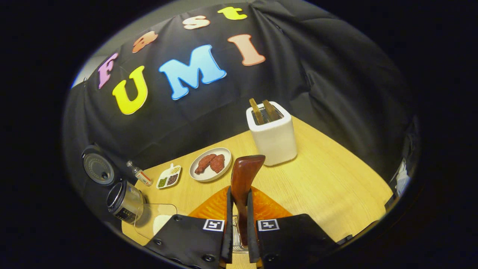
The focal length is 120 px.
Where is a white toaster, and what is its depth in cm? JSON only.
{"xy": [272, 130], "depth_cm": 29.4}
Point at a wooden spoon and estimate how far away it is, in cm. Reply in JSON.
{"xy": [243, 183], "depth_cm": 10.5}
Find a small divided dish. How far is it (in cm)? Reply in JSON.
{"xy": [168, 177], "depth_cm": 50.8}
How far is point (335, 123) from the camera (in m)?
0.554
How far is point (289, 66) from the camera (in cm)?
62.3
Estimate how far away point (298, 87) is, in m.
0.691
